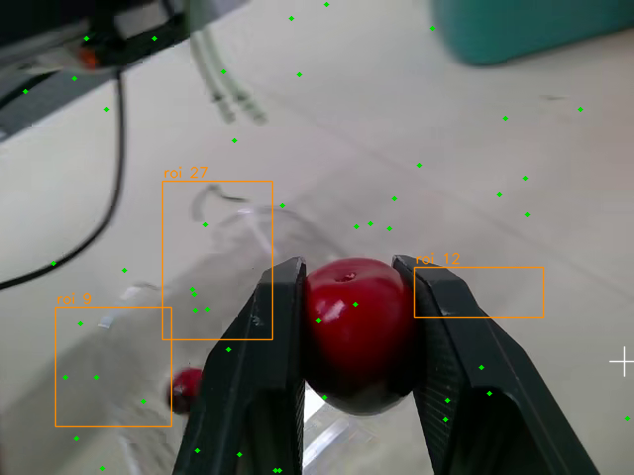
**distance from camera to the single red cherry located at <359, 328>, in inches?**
Somewhere near 2.8 in.

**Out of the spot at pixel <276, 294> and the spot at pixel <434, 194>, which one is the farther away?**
That's the spot at pixel <434, 194>.

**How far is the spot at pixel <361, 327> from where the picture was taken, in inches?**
About 2.8 in.

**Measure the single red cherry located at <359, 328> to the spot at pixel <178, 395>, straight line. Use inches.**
Best guess: 8.5 in.

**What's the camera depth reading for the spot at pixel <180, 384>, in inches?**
Its depth is about 9.7 in.

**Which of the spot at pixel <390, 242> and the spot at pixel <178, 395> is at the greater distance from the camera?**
The spot at pixel <390, 242> is further.

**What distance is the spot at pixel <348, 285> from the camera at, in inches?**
3.0 in or so.

